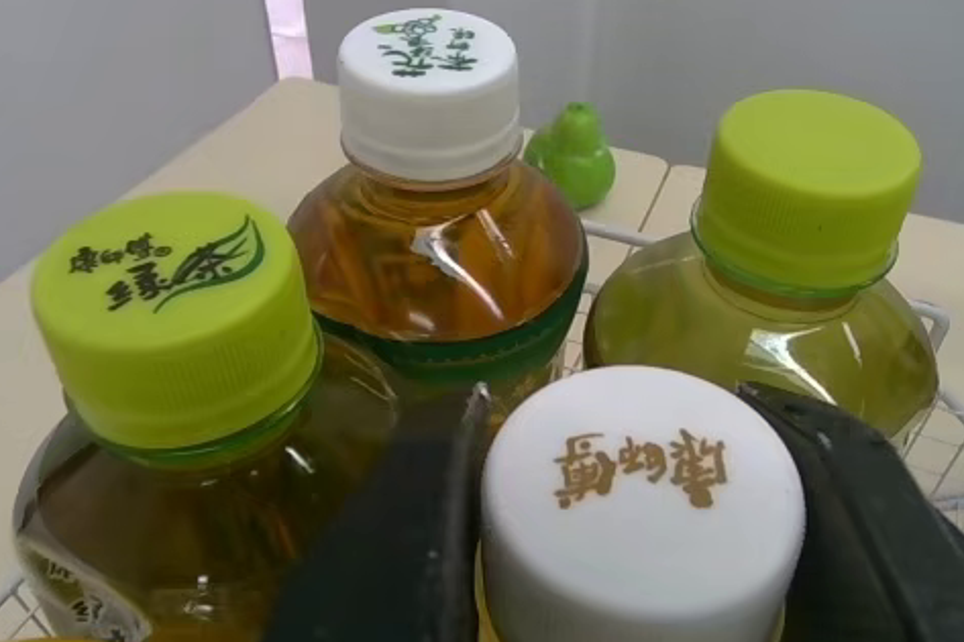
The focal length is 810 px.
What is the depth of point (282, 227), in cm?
10.0
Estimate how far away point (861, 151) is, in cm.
10.8
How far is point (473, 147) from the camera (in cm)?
13.3
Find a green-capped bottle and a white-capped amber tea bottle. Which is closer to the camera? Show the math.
Green-capped bottle: at (221, 431), depth: about 9.6 cm
White-capped amber tea bottle: at (443, 249), depth: about 14.3 cm
Compare the depths: 9.6 < 14.3
Answer: green-capped bottle
